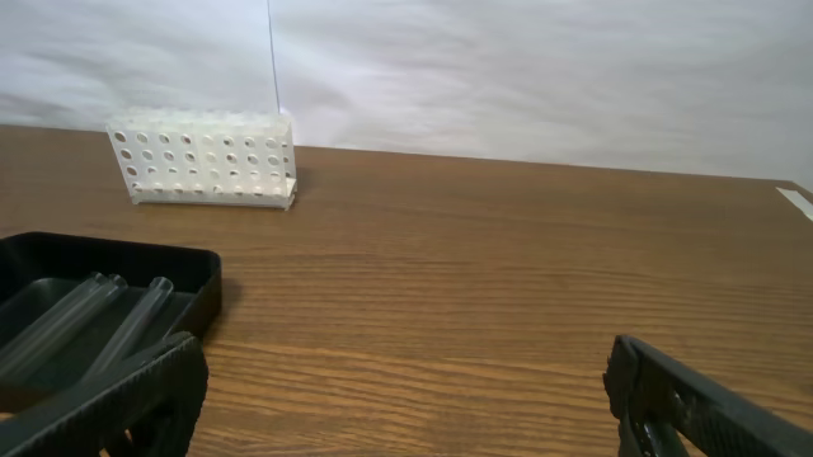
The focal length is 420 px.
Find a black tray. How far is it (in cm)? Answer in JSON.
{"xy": [48, 260], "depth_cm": 34.3}
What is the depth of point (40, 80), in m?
0.592
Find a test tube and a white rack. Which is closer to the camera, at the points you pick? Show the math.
Test tube: at (128, 334), depth ≈ 30.3 cm
White rack: at (210, 158), depth ≈ 44.1 cm
Comparison: 30.3 < 44.1
Closer: test tube
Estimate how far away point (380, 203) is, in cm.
49.5
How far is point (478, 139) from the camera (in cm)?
61.1
